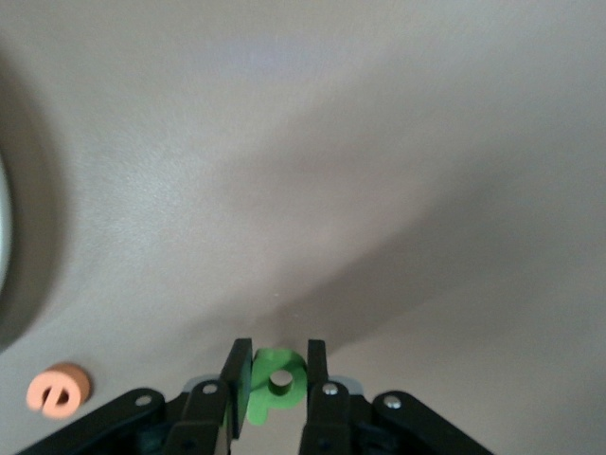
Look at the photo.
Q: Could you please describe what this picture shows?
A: A black two-fingered gripper holds a green toy letter above a plain pale grey surface, with an orange toy letter lying to the left and the edge of a pale object at the far left.
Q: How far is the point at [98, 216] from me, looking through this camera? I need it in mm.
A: 174 millimetres
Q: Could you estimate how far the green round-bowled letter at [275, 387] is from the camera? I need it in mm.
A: 151 millimetres
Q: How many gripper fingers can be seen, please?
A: Two fingers
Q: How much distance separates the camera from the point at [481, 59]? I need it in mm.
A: 164 millimetres
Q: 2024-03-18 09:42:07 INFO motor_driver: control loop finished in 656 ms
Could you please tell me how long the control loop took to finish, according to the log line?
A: The control loop took 656 ms to finish.
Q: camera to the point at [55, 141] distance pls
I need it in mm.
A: 167 millimetres
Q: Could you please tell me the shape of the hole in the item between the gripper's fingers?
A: Round
